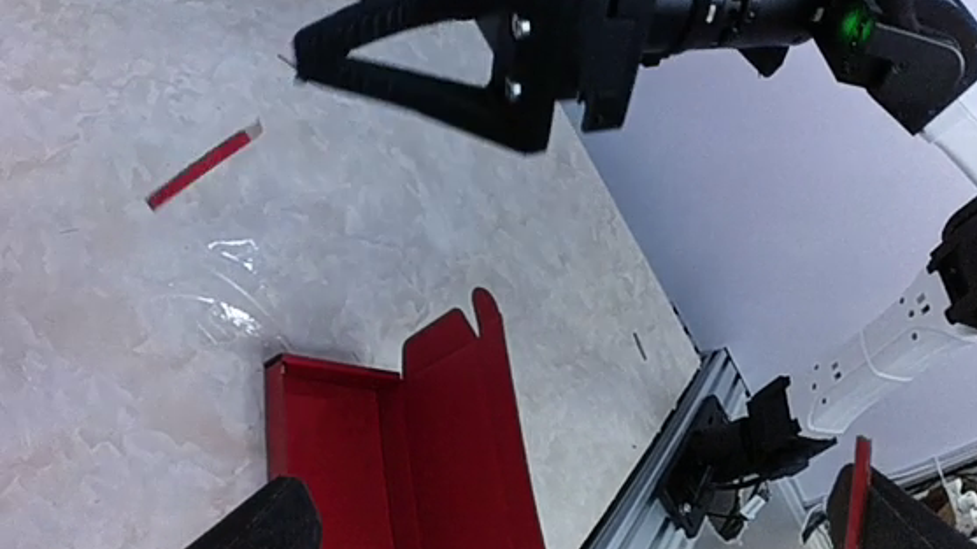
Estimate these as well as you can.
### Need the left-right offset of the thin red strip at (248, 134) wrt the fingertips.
left: 8.1 inches

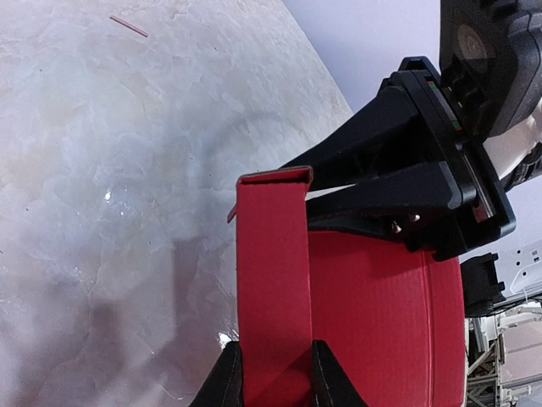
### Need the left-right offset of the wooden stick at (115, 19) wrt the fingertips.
left: 4.7 inches

